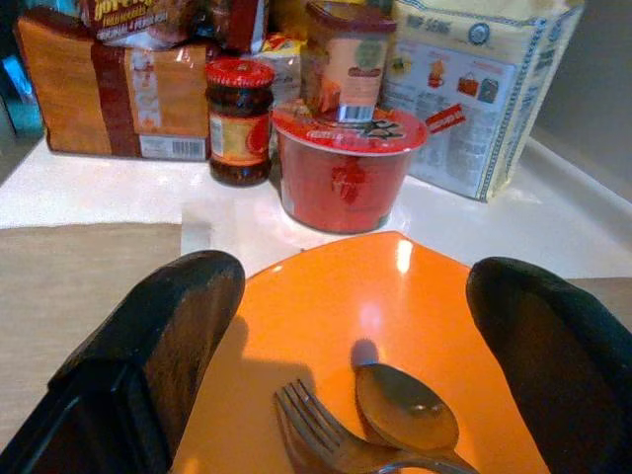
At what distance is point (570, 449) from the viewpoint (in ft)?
0.22

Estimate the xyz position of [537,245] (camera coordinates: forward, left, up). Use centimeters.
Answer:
(36.5, -20.2, -0.9)

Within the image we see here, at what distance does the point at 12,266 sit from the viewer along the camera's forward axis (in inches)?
10.96

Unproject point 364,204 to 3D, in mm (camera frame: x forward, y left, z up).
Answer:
(334, -38, 26)

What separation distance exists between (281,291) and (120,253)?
15.7 cm

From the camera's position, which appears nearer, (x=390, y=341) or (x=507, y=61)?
(x=390, y=341)

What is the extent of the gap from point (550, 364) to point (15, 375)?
0.26 metres

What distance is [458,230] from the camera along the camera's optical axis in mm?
375

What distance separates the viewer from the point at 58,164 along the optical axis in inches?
15.77

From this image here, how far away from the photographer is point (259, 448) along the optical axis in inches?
6.57

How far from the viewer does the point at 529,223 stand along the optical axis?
1.296ft

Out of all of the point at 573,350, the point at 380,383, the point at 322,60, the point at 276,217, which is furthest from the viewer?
the point at 276,217

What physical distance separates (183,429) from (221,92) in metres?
0.33

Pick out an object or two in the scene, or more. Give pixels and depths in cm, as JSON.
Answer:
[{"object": "metal fork", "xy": [313, 441], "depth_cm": 18.4}]

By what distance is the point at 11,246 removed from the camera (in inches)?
11.59

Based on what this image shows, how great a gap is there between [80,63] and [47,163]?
109mm

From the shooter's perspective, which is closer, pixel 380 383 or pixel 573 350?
pixel 573 350

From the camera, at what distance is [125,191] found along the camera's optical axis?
37.5 centimetres
